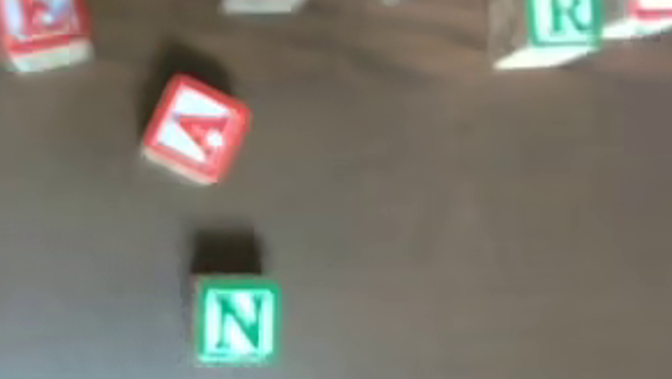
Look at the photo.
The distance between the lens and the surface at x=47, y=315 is 275 mm.
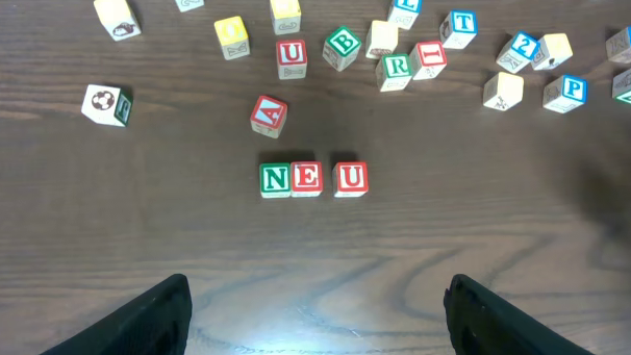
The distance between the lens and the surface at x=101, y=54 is 367 mm.
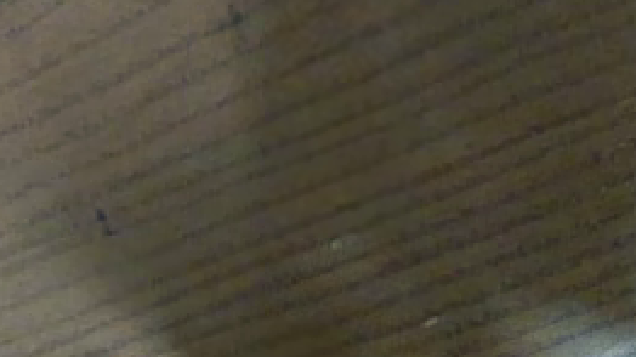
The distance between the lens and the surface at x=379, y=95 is 112 mm.
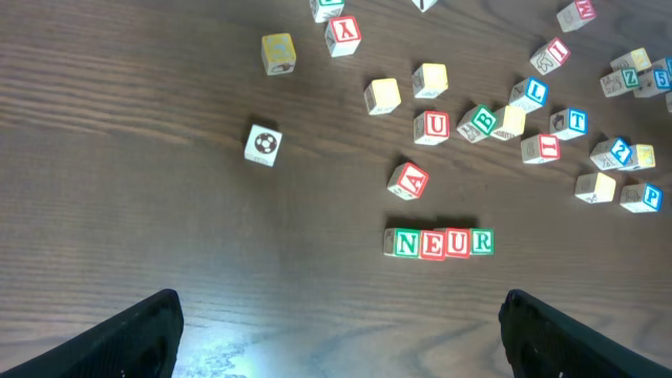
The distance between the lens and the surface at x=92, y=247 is 315 mm.
